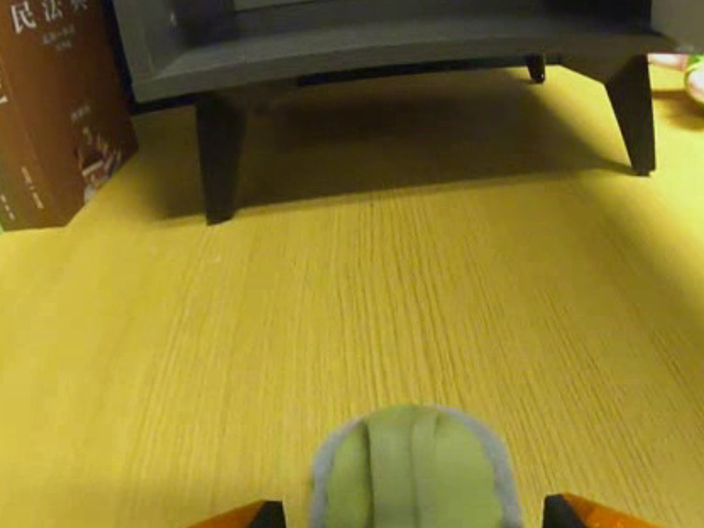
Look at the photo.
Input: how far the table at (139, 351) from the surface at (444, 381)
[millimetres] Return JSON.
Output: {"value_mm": 177}
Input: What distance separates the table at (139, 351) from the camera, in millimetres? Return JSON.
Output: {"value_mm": 300}
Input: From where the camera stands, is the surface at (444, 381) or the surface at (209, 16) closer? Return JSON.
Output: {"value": "surface at (444, 381)"}
